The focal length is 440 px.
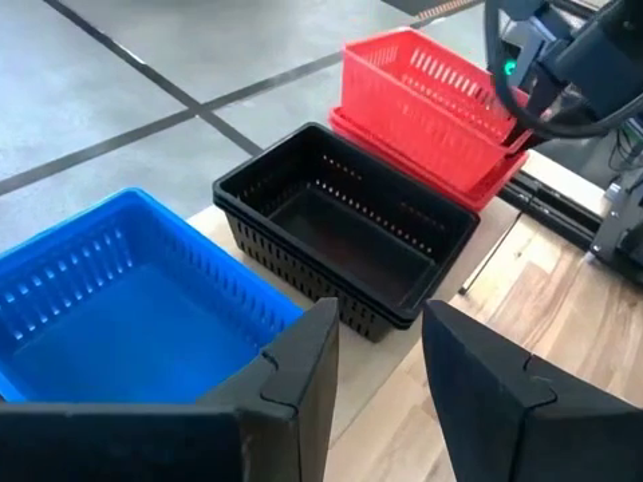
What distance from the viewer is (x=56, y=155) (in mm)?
1736

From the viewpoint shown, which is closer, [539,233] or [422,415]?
[422,415]

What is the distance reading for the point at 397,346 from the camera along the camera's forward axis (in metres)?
0.304

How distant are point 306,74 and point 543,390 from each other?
8.344ft

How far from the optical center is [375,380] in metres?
0.284

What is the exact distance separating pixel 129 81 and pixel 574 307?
2.205m

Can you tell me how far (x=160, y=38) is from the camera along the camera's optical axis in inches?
96.33

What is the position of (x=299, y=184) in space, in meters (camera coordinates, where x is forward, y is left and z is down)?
(0.375, 0.018, -0.049)

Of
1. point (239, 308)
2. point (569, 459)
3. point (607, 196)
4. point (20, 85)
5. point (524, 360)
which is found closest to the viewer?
point (569, 459)

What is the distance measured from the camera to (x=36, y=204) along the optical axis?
157.1 cm

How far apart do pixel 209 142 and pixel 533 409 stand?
1.986m

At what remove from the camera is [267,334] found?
25.9 cm

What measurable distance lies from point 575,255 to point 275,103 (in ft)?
5.976

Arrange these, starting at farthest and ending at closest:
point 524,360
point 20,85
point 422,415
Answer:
point 20,85 > point 422,415 > point 524,360

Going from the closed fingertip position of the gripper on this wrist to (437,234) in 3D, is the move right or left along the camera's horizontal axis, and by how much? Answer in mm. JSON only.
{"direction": "right", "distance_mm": 74}

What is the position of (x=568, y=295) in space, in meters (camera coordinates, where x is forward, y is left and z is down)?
(0.558, -0.331, 0.073)

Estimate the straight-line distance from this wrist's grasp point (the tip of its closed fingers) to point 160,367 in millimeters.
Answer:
195

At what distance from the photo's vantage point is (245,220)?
29.7 cm

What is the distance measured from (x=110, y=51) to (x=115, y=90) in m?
0.362

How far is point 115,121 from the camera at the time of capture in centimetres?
193.1

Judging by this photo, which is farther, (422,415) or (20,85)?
(20,85)

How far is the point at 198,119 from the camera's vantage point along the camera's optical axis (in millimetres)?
2018

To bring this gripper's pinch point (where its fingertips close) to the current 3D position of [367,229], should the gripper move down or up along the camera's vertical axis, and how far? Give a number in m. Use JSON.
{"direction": "up", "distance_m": 0.030}

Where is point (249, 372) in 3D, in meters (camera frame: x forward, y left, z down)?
(0.068, 0.011, 0.021)

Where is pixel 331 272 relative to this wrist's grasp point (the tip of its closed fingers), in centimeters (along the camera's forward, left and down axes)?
(16.6, 1.0, 0.0)

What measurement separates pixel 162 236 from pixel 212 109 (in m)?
1.960
